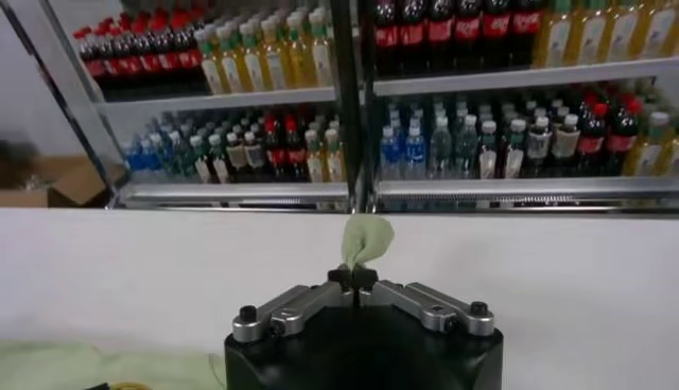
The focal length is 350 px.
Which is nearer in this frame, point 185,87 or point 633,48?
point 633,48

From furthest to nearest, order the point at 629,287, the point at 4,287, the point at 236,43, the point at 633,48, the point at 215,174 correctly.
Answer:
the point at 215,174 > the point at 236,43 > the point at 633,48 > the point at 4,287 > the point at 629,287

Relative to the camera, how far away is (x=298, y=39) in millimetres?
1030

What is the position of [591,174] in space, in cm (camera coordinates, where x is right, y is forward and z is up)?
(74.1, 104.2, 7.5)

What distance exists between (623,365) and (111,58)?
1.433m

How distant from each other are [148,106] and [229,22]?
0.400 metres

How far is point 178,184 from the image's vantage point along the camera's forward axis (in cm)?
133.2

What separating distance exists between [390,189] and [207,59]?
2.316ft

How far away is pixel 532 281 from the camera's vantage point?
29.6cm

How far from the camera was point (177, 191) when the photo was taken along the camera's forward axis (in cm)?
130.0

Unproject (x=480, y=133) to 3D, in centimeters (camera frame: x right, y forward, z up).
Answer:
(41.5, 106.6, 20.2)

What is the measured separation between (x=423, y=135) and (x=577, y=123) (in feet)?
1.417

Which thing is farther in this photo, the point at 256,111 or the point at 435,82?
the point at 256,111

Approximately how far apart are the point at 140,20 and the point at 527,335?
4.657 feet

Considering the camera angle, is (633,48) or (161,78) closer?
(633,48)

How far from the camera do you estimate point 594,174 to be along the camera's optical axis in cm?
104.1

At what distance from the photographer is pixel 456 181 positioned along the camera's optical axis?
3.624 feet

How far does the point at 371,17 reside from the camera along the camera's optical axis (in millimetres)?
977

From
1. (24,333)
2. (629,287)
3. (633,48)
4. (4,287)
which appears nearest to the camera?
(629,287)

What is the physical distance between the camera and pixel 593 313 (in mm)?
265

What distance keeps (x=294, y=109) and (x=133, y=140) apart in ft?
2.108

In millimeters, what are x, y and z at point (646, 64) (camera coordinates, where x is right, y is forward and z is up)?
(746, 859, 333)

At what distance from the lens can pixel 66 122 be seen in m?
2.143
